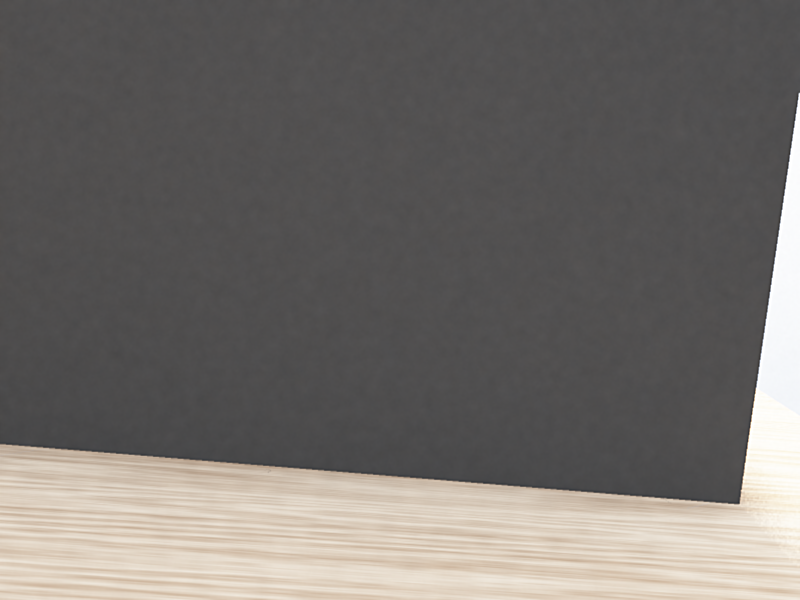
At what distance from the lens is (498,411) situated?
11.24 inches

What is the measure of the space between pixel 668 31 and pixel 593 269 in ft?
0.223

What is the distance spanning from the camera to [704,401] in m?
0.285

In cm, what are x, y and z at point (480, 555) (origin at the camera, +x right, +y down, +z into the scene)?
(1.9, 6.1, 23.8)

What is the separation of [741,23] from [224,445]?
0.187m

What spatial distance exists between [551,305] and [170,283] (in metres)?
0.108

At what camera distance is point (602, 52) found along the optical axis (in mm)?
270

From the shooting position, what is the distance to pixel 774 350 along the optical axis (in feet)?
8.498

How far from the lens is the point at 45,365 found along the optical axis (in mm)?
283

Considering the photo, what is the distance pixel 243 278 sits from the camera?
0.916ft

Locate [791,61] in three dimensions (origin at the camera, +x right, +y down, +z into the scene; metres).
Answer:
(0.107, -0.065, 0.270)

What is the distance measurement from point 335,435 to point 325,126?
0.088m

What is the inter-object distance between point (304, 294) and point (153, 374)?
50 mm

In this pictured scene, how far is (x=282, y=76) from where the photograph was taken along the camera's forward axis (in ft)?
0.888

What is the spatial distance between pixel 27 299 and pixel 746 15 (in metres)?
0.215

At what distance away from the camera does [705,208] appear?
0.276m

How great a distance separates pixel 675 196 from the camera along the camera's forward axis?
276 millimetres

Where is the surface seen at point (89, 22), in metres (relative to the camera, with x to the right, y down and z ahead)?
(-0.084, -0.075, 0.268)
